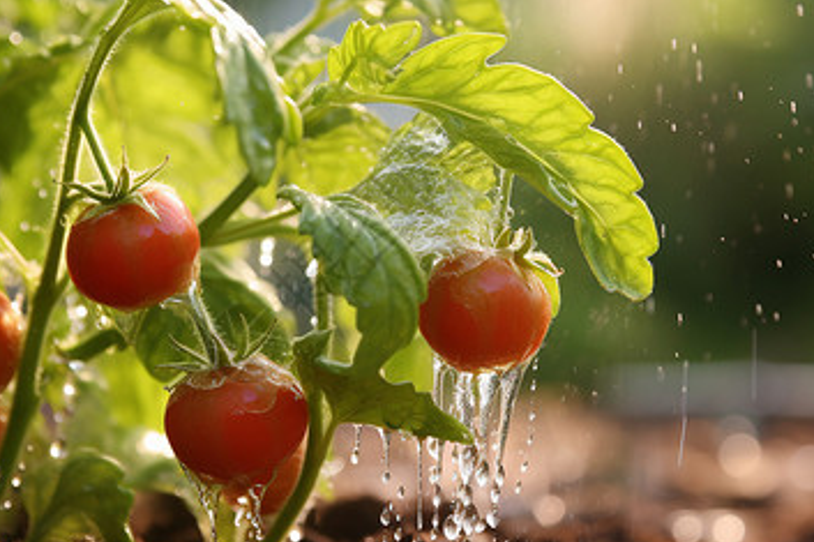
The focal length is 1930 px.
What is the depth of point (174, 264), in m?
0.49
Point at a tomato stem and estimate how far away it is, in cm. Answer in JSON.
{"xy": [54, 261], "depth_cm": 53.3}
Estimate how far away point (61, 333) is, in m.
0.59
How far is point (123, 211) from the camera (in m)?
0.49
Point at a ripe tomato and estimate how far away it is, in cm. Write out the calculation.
Pixel: (236, 420)
Edges: (169, 441), (305, 402)
Size in the image = √((305 − 169)² + (441 − 402)²) = 141 px
Actual size ≈ 3.7 cm
Distance = focal length × actual size / size in the image = 1930 × 3.7 / 141 = 50.6 cm
